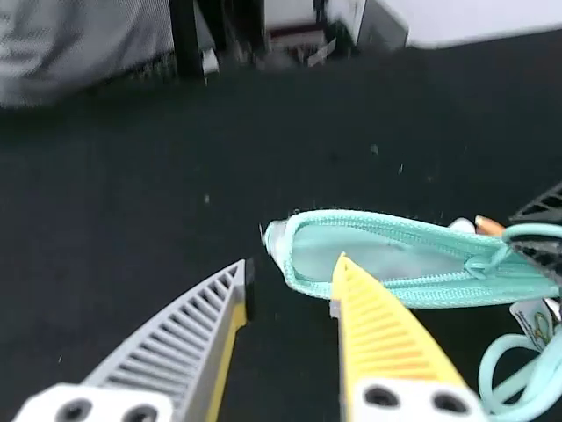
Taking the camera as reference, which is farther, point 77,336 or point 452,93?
point 452,93

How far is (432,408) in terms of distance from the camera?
0.070 meters

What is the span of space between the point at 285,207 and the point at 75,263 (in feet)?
0.636

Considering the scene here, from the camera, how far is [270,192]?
1.294 feet

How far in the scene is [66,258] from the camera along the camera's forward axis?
0.350 meters

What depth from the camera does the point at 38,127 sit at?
1.491 feet

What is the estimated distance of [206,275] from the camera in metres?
0.339

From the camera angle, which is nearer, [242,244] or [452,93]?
[242,244]

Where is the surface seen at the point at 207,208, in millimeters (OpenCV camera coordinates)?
(-71, -2, 383)

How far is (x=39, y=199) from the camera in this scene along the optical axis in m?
0.391

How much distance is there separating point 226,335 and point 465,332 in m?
0.265

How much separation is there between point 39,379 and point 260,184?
0.243 m

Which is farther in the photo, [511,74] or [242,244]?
[511,74]

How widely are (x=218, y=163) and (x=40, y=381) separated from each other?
24.2 centimetres

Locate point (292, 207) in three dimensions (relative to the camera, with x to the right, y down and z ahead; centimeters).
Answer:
(1.1, -0.3, 38.3)

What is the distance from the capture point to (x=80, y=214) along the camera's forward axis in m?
0.379

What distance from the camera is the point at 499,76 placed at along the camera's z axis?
50.7 centimetres
